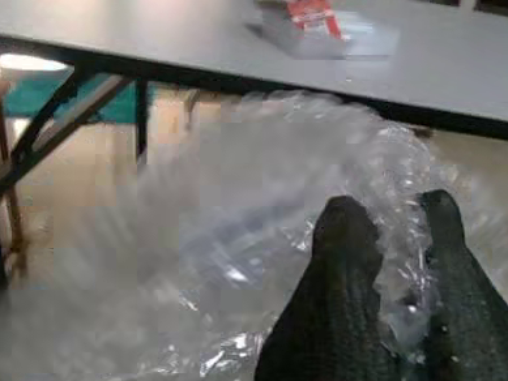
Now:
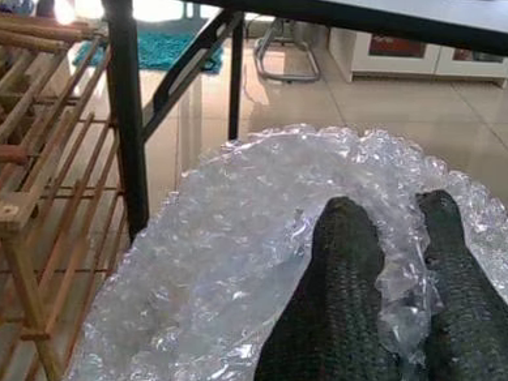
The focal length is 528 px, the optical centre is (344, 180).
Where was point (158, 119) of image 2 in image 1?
[20, 173]
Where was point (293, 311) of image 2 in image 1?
on the gripper
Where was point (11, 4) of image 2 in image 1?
out of view
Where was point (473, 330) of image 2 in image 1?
on the gripper
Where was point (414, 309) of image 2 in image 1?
on the gripper
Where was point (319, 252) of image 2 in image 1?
on the gripper
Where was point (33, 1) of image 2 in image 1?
out of view
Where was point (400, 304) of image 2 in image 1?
on the gripper
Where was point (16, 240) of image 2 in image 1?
out of view
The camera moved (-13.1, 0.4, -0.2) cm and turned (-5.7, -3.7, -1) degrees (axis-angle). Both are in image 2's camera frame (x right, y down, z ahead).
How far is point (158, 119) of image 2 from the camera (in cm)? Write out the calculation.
In image 1: (20, 173)
Lens distortion: small
With the camera's turn undone = (20, 173) rotated by (5.7, 3.7, 1) degrees = (64, 116)
Disparity in x = 64 - 158 = -94 px
Pixels from centre = 64 - 344 = -280 px
Depth = (focal length * move right - pixels from centre * move ahead) / disparity = (528 * (-13.1) - (-280) * (-0.2)) / (-94) = (-6916.8 - 56) / (-94) = -6972.8 / (-94) = 74.2 cm
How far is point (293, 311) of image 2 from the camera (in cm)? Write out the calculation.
In image 1: it moves with the camera, so can't triangulate
Depth: about 6.8 cm
